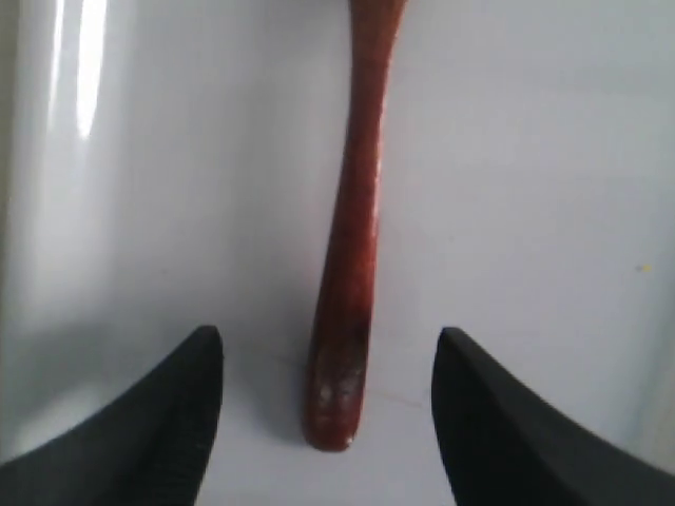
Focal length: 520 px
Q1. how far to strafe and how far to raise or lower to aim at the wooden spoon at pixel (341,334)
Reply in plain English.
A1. Move 0.1 inches right and 0.1 inches up.

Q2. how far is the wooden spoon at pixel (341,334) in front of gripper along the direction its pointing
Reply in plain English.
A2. 0.5 inches from the fingertips.

